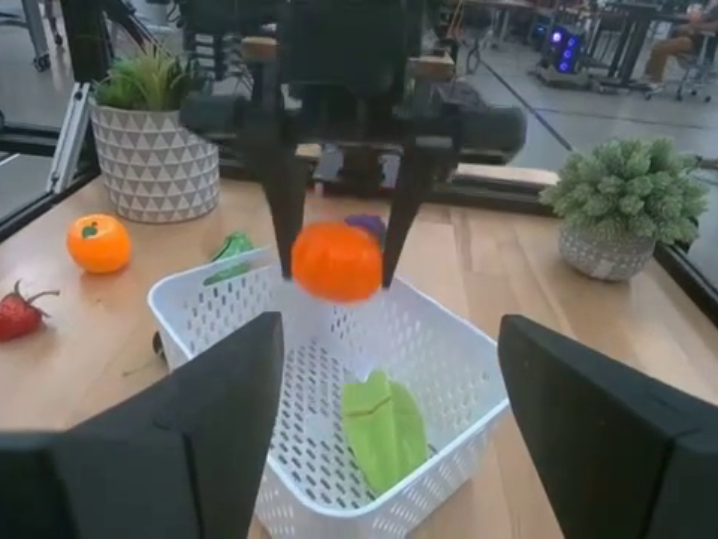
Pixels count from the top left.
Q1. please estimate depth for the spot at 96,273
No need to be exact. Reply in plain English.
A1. From where the picture was taken, the spot at 96,273 is about 45 cm away.

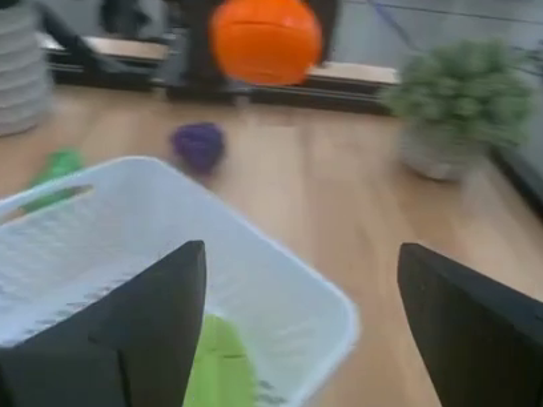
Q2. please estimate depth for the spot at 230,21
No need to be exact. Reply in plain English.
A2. From where the picture was taken, the spot at 230,21 is about 20 cm away.

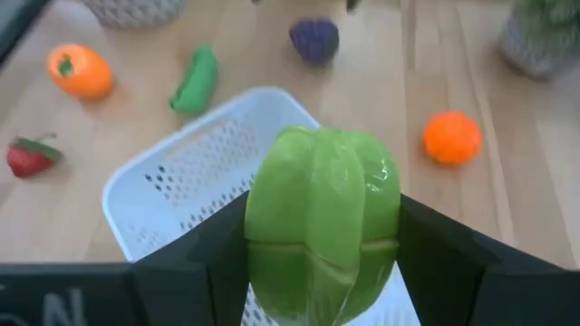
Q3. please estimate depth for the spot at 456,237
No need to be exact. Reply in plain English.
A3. From where the picture was taken, the spot at 456,237 is about 7 cm away.

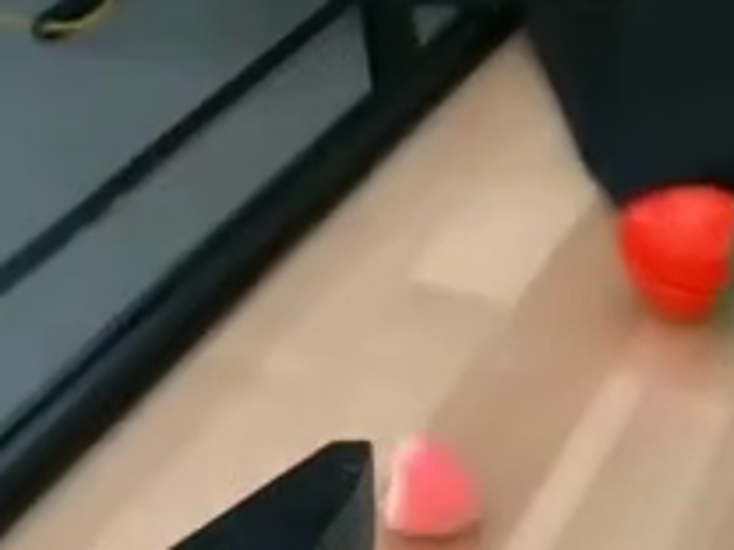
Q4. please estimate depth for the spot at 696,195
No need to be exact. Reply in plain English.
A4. From where the picture was taken, the spot at 696,195 is about 38 cm away.

